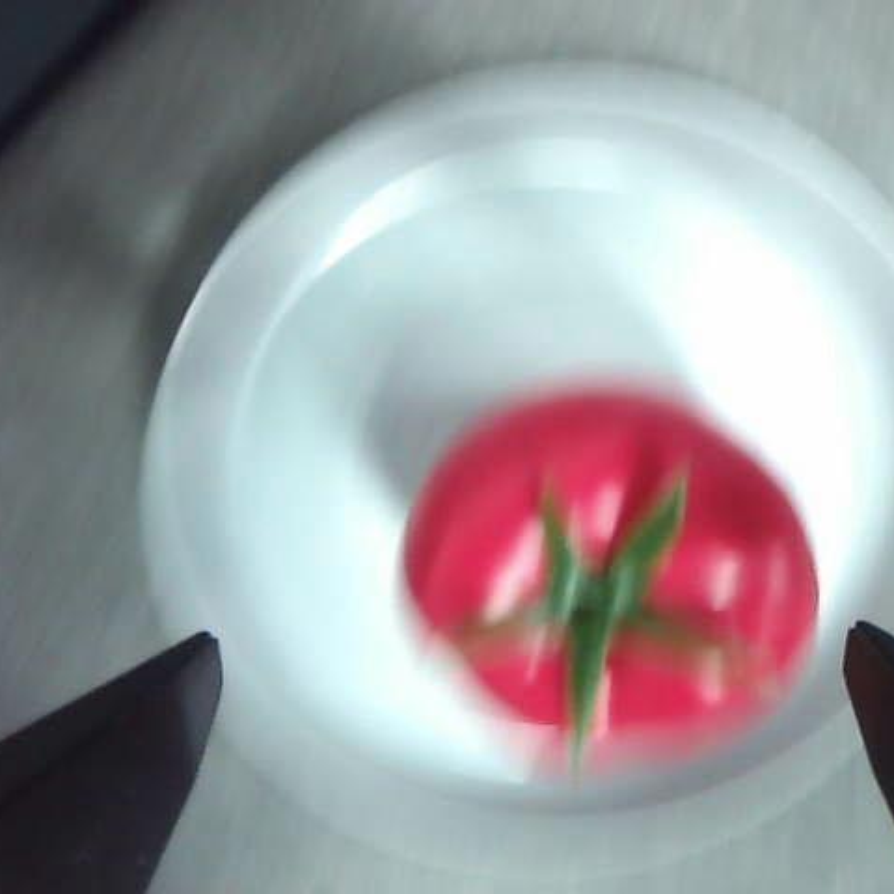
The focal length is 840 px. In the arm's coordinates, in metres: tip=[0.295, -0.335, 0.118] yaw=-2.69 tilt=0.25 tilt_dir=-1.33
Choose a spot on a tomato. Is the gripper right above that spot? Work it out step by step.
Tomato: pixel (611, 567)
Where the gripper would land: (534, 596)
Offset right in the picture: about 0.014 m
Offset up in the picture: about 0.004 m
Picture right, in the arm's axes = (cos(yaw), sin(yaw)) = (cos(-2.69), sin(-2.69)) = (-0.900, -0.436)
Picture up, in the arm's axes = (-sin(yaw), cos(yaw)) = (0.436, -0.900)
Move = offset right * picture right + offset up * picture up = 0.014 * (-0.900, -0.436) + 0.004 * (0.436, -0.900) = (-0.011, -0.010) m
Goal = tip + move = (0.295, -0.335) + (-0.011, -0.010) = (0.284, -0.345) m
Length of the move = sqrt((-0.011)^2 + (-0.010)^2) = 0.015 m
Lined up (within 0.02 m)? 0.015 < 0.02, so yes
